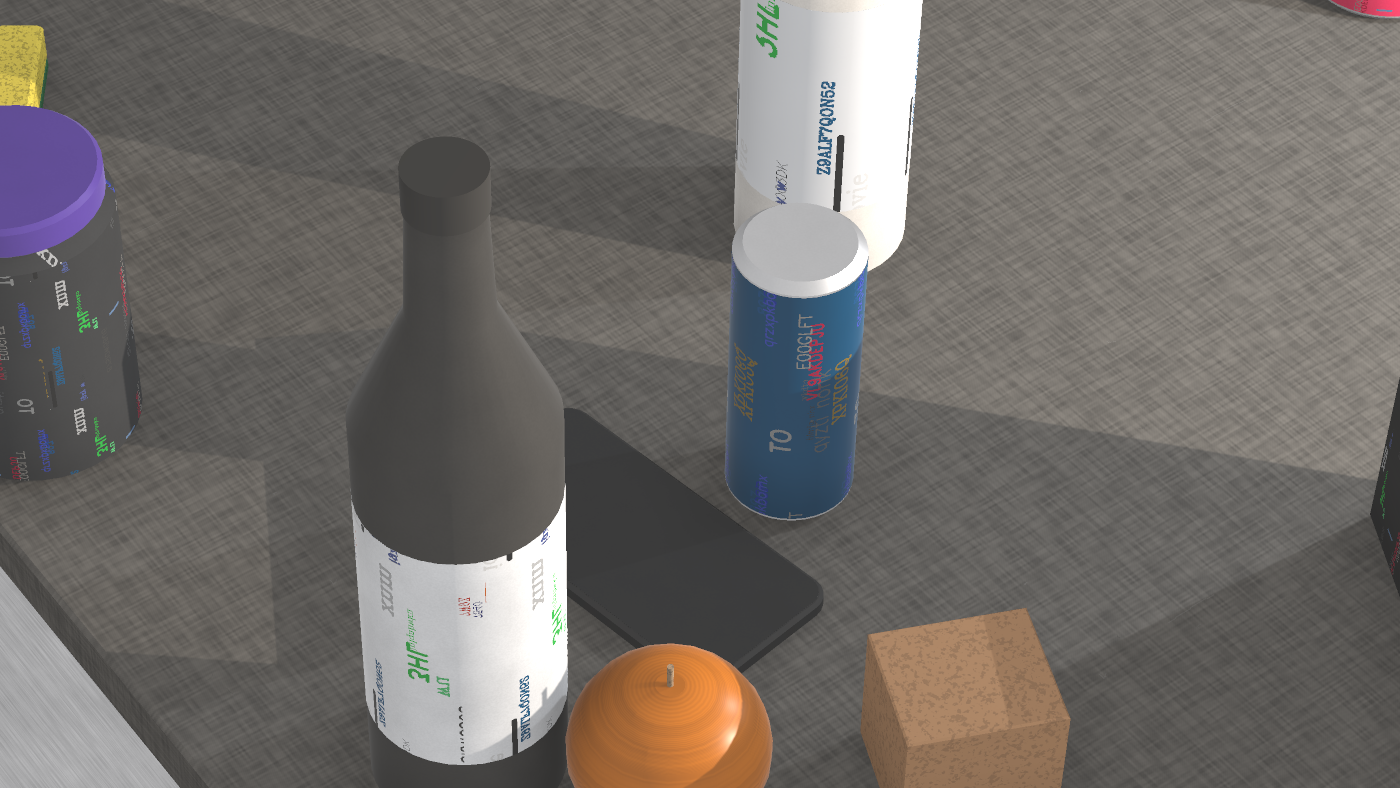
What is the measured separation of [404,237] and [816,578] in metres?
0.326

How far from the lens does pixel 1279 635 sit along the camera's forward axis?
4.758 feet

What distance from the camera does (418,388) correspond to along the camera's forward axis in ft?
4.035

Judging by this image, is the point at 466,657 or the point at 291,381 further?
the point at 291,381

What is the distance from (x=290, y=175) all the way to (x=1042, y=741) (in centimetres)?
47.8

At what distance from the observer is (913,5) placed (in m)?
1.506

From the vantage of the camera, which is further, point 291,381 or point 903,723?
point 291,381

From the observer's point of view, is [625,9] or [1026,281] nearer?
[1026,281]

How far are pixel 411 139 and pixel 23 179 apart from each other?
0.885 feet

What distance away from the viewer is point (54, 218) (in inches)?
55.29

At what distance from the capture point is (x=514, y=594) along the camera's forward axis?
1.288 metres

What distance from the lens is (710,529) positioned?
4.837 ft

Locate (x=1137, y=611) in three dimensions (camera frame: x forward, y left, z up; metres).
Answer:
(1.458, -0.175, -0.087)

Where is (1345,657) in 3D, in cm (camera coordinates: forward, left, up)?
(144.3, -25.5, -10.4)

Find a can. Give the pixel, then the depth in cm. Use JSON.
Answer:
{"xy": [794, 359], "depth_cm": 141.9}

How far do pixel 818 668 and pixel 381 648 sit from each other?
7.86 inches

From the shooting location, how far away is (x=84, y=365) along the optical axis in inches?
57.38

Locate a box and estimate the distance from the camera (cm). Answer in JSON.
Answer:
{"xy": [963, 706], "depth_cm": 134.5}

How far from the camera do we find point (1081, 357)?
61.41 inches
